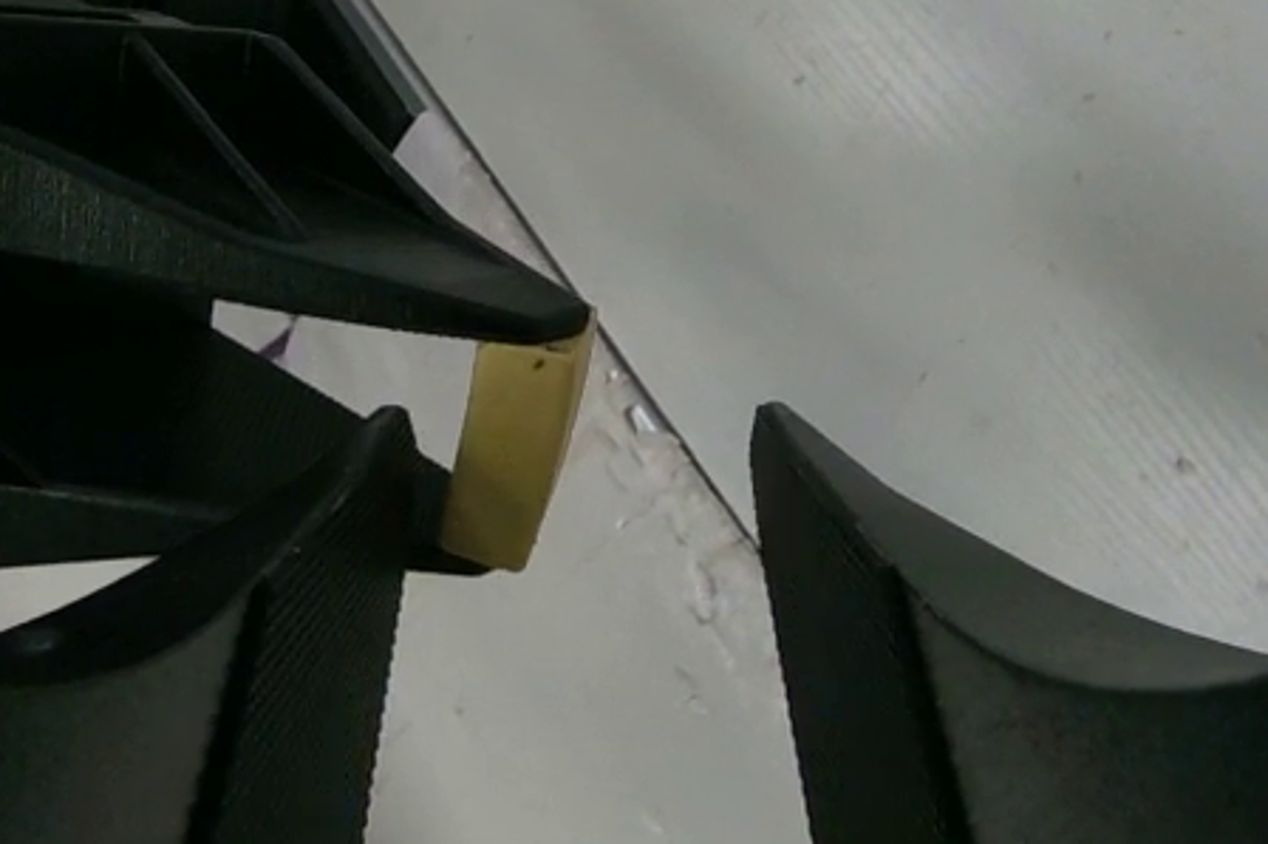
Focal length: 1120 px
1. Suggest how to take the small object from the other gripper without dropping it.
Grip it firmly before the other releases.
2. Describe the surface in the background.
It is a pale grey, scuffed surface with a dark seam running diagonally across it.
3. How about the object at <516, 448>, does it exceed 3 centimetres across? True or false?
False.
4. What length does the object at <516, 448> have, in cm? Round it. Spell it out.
Three centimetres.
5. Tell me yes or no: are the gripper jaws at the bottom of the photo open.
Yes, there is a wide gap between them.
